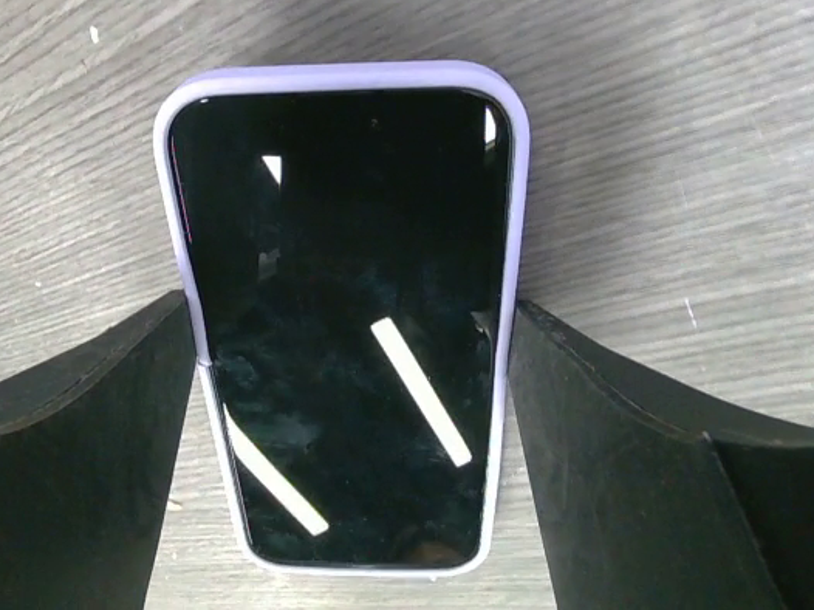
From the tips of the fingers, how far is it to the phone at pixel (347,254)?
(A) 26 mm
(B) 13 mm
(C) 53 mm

(A)

